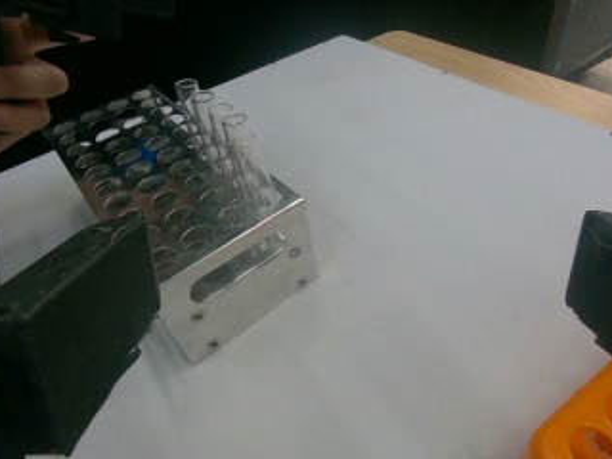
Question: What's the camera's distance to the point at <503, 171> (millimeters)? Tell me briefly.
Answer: Roughly 346 mm.

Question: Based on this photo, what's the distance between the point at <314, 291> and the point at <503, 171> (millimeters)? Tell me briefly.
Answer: Best guess: 197 mm.

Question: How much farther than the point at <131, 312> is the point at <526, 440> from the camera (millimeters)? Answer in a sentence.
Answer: I'd say 122 mm.

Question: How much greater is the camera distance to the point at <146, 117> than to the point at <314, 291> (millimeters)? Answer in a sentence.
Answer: I'd say 62 mm.

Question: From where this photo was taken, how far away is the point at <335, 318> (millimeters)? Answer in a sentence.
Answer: That's 269 mm.

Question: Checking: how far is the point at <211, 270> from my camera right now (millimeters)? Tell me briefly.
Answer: About 230 mm from the camera.

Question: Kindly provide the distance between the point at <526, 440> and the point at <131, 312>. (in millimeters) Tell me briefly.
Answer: Somewhere around 207 mm.

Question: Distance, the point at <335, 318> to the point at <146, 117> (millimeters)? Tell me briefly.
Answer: approx 227 mm

